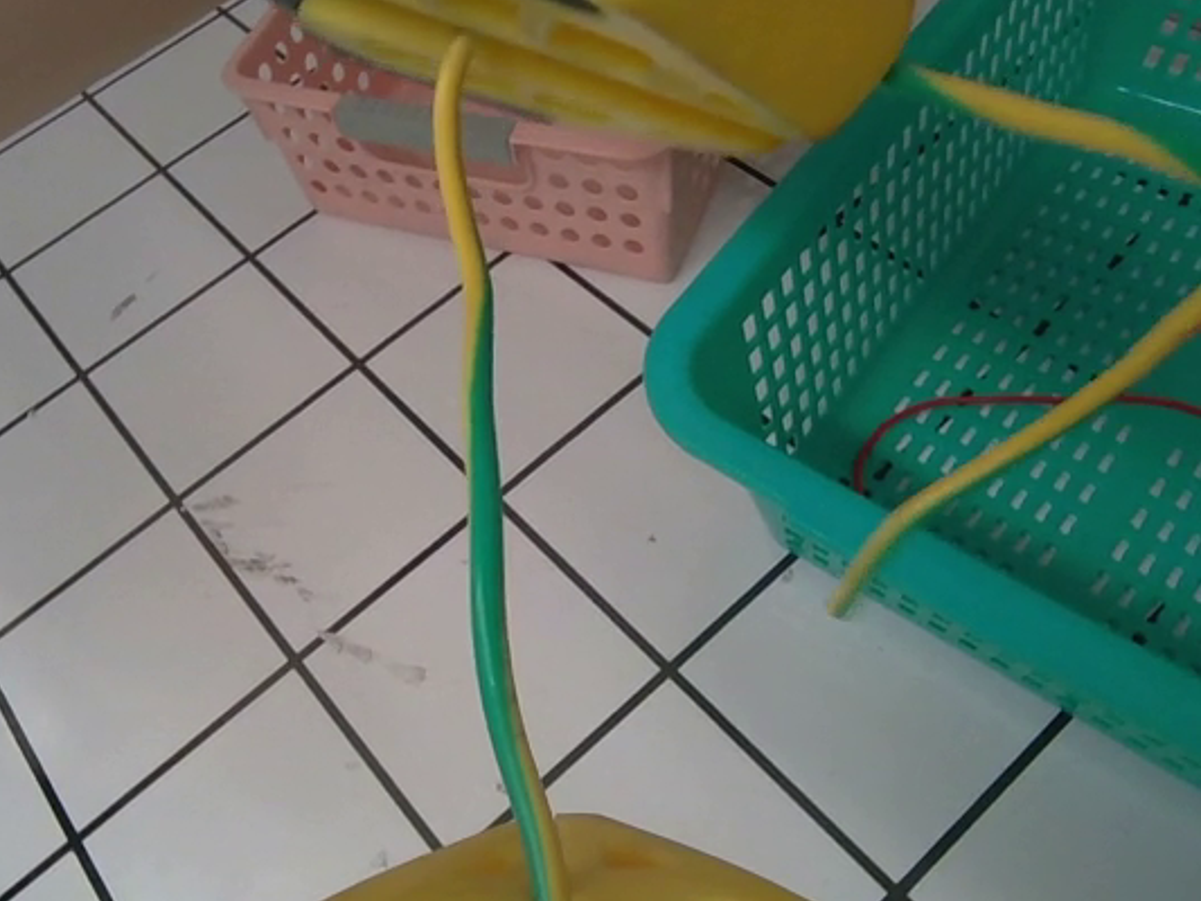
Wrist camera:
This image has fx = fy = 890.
### To keep the white tiles near (154, 557) in the shot while discarding one half, left or right, which half goes?
A) right
B) left
A)

### Does a rightward nudge carry the white tiles near (154, 557) away from the centre or toward the centre of the image?
A) away from the centre
B) toward the centre
B)

